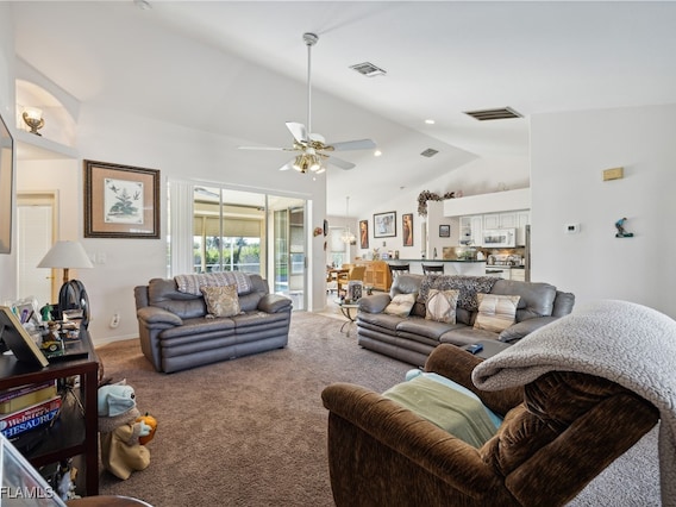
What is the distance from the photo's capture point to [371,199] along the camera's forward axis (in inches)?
409

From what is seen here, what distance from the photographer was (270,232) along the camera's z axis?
647 cm

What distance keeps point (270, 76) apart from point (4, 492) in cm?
462

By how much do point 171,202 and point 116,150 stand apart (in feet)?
3.03

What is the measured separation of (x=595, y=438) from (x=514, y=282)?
3051 mm

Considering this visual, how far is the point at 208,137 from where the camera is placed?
536 cm

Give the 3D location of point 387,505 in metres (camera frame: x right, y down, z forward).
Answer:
(0.18, 0.91, 1.22)

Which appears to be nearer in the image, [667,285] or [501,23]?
[501,23]

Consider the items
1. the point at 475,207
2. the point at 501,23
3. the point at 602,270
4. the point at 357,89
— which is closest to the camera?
the point at 501,23

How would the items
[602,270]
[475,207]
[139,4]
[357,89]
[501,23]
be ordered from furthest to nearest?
1. [475,207]
2. [357,89]
3. [602,270]
4. [139,4]
5. [501,23]

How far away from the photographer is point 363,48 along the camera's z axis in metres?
3.17

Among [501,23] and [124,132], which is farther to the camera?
[124,132]

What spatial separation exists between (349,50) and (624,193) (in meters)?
3.20

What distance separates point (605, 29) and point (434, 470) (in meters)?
2.93

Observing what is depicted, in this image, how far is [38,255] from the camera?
4.72 meters

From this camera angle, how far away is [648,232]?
131 inches

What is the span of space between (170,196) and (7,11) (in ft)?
8.36

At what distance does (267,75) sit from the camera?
4.38 m

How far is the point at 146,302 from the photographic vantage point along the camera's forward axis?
3870 millimetres

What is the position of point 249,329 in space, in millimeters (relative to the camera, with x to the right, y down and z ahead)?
(-991, 854, 3887)

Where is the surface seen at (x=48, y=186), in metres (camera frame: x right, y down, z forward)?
(-3.57, -0.83, 4.37)

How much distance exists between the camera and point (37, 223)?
15.2 ft

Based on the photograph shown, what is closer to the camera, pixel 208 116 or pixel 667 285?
pixel 667 285
